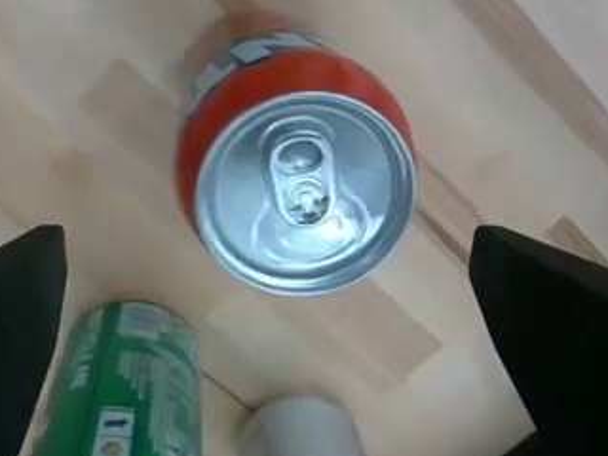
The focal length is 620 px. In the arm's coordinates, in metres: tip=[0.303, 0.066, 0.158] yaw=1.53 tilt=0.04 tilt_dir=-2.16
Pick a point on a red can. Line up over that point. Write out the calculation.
Red can: pixel (297, 158)
Spot straight below the gripper: (276, 174)
Gap right in the image ~ 0.005 m
Gap up in the image ~ 0.003 m
Image right, in the arm's axes = (cos(yaw), sin(yaw)) = (cos(1.53), sin(1.53)) = (0.041, 0.999)
Image up, in the arm's axes = (-sin(yaw), cos(yaw)) = (-0.999, 0.041)
Move = gap right * image right + gap up * image up = 0.005 * (0.041, 0.999) + 0.003 * (-0.999, 0.041) = (-0.003, 0.005) m
Target = tip + move = (0.303, 0.066) + (-0.003, 0.005) = (0.300, 0.071) m
Distance to move = sqrt((-0.003)**2 + 0.005**2) = 0.006 m
Lined up to begin with (within 0.02 m)? 0.006 < 0.02, so yes
